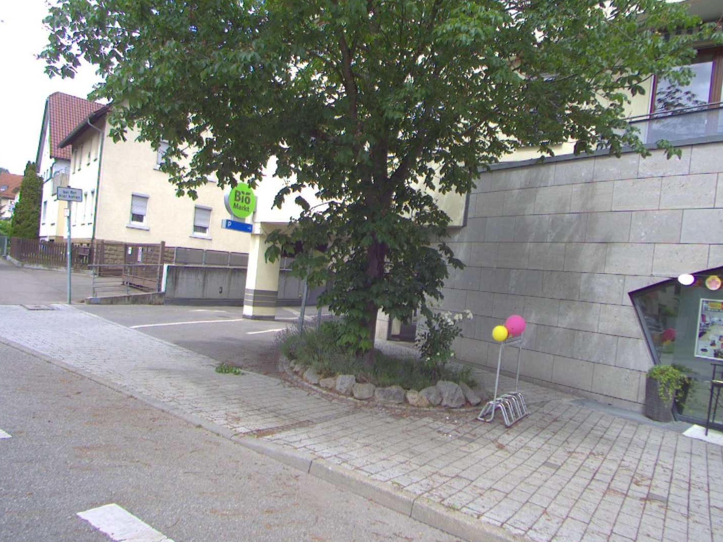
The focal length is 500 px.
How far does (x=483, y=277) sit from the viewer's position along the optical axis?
1068cm

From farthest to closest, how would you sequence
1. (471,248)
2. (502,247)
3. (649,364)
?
(471,248) > (502,247) > (649,364)

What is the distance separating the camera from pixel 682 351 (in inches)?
308

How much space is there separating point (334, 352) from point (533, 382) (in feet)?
13.0

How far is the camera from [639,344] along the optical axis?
8129 mm

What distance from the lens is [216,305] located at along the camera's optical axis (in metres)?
18.6

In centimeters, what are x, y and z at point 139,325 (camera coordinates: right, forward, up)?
(-492, 1092, -117)

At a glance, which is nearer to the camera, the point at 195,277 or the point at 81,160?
the point at 195,277

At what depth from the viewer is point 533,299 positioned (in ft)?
31.7

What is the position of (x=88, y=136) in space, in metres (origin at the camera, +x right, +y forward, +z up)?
(-15.32, 28.08, 7.25)

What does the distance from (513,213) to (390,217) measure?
4.62 m

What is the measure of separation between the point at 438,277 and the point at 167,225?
2278cm

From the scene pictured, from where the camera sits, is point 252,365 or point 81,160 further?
point 81,160

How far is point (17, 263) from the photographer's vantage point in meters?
24.1

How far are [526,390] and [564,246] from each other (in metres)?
2.66

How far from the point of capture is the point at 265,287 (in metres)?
15.7

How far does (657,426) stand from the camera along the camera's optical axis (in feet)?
23.9

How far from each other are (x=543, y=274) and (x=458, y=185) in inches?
149

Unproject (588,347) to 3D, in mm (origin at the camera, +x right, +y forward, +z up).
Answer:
(3999, 8764, -1313)

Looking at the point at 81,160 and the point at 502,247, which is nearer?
the point at 502,247

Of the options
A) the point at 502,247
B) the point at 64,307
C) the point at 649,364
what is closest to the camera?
the point at 649,364

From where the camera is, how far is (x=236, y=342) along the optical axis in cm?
1052

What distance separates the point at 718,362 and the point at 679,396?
80 cm
